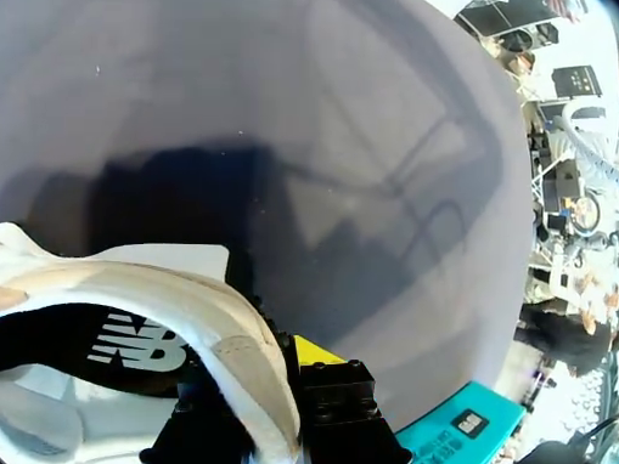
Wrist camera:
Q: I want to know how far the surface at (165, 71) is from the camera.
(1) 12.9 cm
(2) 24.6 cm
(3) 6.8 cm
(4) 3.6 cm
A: 1
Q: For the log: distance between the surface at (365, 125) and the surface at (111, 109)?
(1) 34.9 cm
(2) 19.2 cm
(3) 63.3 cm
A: 2
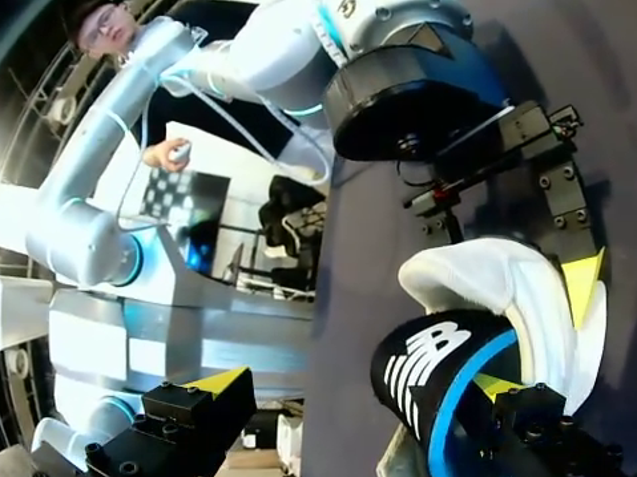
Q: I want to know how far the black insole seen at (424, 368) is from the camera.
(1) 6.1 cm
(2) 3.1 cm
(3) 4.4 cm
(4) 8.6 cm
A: 4
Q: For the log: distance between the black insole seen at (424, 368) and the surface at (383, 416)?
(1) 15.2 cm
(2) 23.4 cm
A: 2
